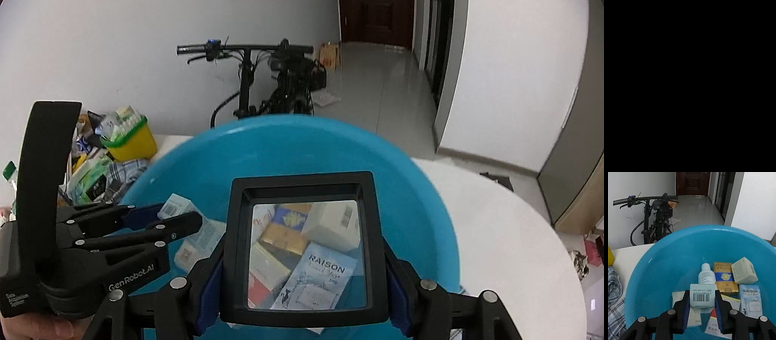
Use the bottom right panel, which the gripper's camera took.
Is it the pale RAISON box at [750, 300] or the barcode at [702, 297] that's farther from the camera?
the pale RAISON box
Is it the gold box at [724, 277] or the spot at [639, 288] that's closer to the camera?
the spot at [639, 288]
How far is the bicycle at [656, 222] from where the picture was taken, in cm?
103 centimeters
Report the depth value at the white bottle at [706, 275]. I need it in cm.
21 centimeters
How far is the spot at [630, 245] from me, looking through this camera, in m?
0.96 meters
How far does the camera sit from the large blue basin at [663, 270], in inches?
8 inches
